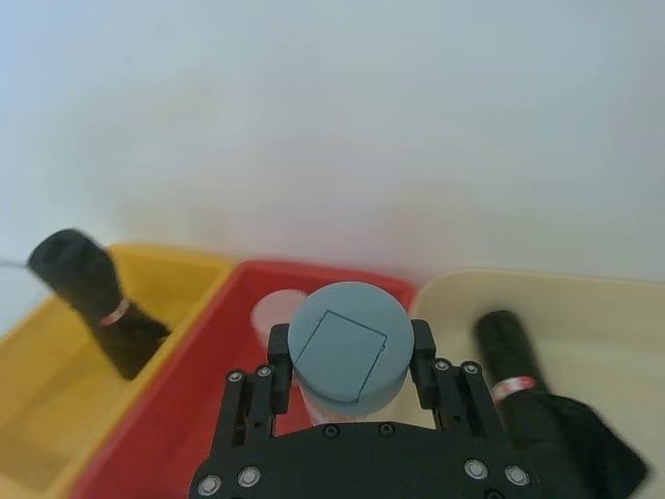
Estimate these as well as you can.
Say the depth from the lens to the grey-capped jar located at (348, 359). 0.159 meters
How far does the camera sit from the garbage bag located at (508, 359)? 0.318 meters
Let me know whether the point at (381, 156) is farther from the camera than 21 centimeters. yes
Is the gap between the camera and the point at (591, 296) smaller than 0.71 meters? yes
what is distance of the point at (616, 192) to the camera 0.285 meters
